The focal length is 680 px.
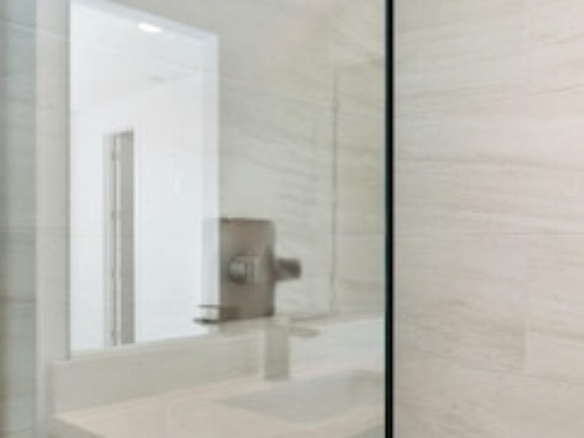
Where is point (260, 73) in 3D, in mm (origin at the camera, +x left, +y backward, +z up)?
(28, -797, 163)

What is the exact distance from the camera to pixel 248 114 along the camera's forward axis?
0.80m

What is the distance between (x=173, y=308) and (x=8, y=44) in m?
0.44

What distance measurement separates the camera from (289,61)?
2.60 ft

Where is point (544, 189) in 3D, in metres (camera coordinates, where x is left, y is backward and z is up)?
(-0.51, -1.29, 0.06)

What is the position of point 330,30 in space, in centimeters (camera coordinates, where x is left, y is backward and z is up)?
(-5, -78, 21)

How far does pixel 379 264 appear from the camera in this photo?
29.2 inches

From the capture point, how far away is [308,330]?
78 centimetres

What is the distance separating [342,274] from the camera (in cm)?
78

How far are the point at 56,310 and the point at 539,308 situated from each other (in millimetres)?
873

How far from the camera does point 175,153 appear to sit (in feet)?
2.67

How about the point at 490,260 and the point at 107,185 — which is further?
the point at 490,260

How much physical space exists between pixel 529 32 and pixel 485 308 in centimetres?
58

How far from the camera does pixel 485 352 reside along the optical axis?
4.57 feet

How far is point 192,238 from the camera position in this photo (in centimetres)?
80

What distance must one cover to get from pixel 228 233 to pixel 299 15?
26 centimetres

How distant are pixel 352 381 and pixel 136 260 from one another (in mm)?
286

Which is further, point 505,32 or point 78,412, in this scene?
point 505,32

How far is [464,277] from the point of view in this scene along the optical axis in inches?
56.7

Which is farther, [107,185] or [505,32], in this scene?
[505,32]

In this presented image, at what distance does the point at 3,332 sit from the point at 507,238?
0.91 m
